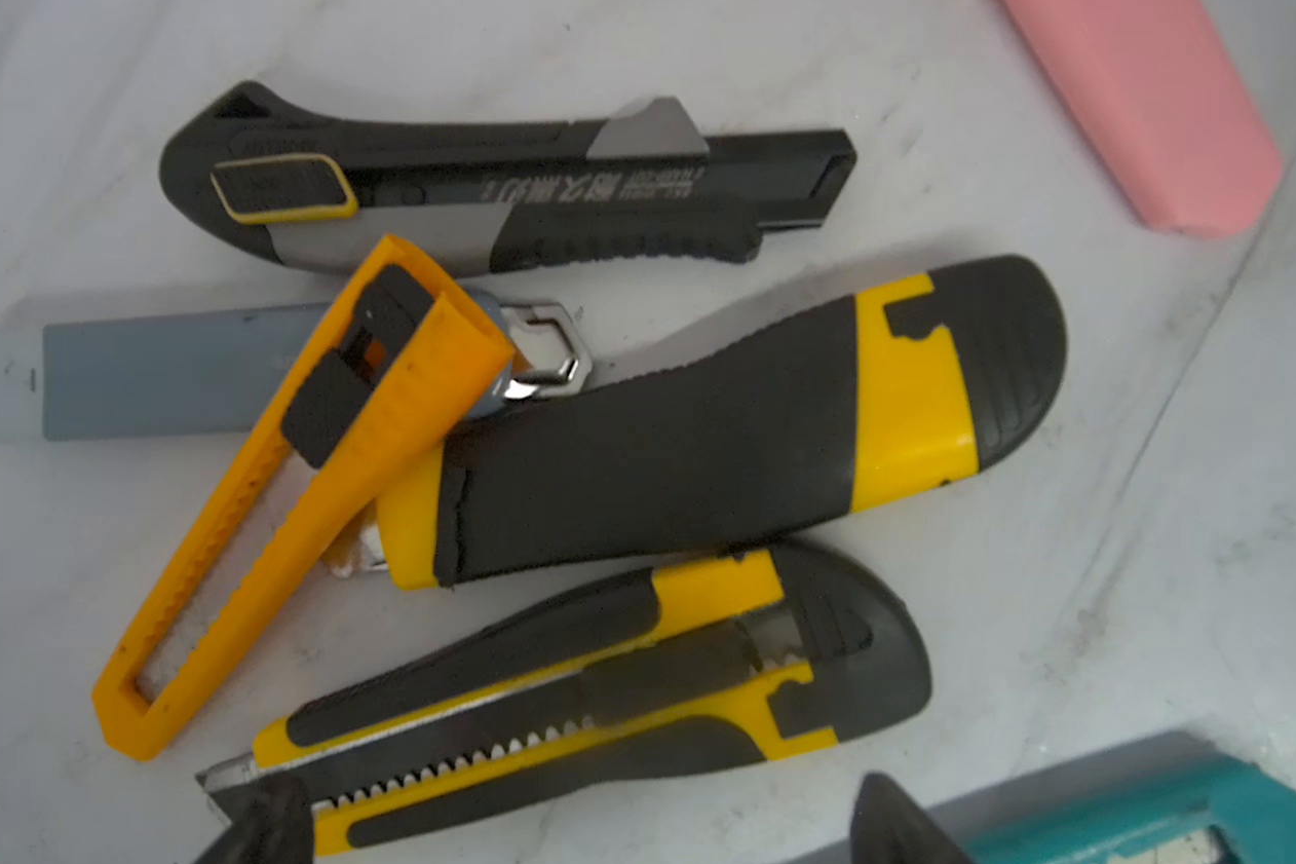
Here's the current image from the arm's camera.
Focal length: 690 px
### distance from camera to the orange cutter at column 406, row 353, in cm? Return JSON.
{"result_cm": 13.8}

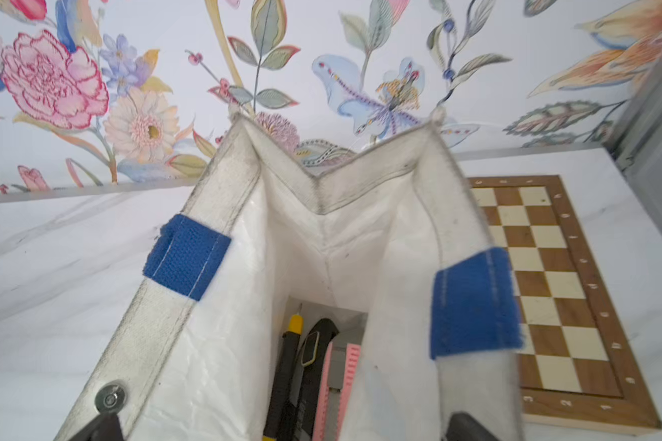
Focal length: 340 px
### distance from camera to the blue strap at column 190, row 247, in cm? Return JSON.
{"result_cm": 18.1}

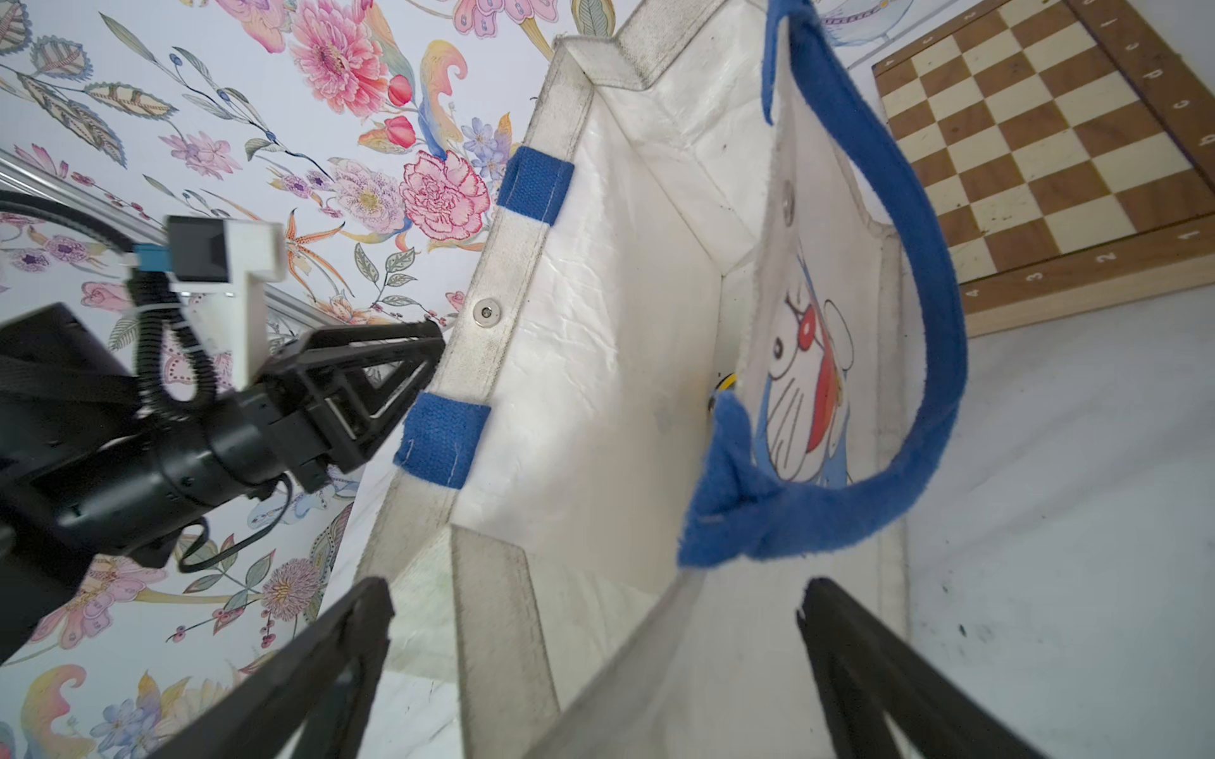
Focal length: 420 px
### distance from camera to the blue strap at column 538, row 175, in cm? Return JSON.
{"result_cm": 24.6}

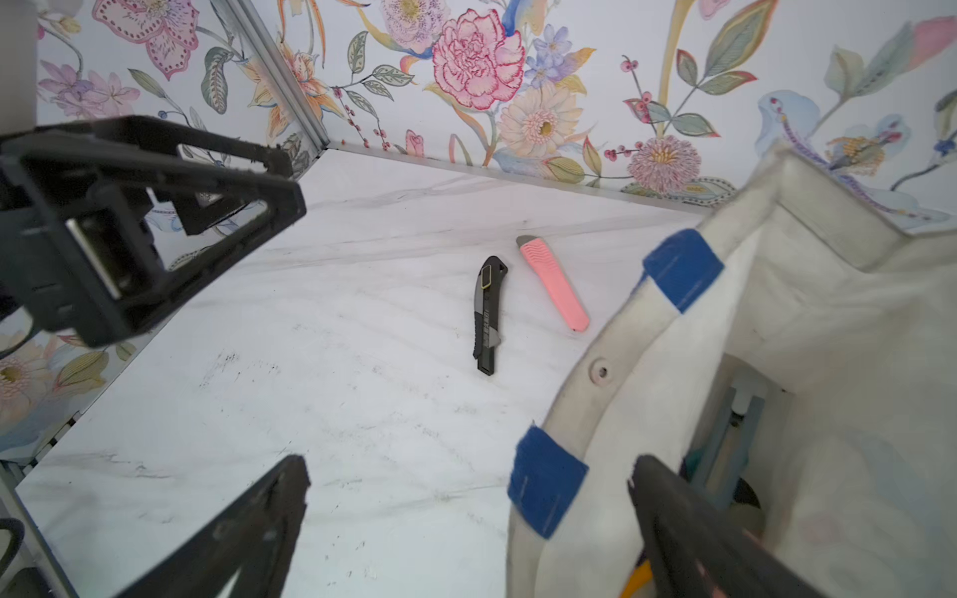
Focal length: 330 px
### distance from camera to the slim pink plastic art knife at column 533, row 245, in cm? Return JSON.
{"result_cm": 47.7}

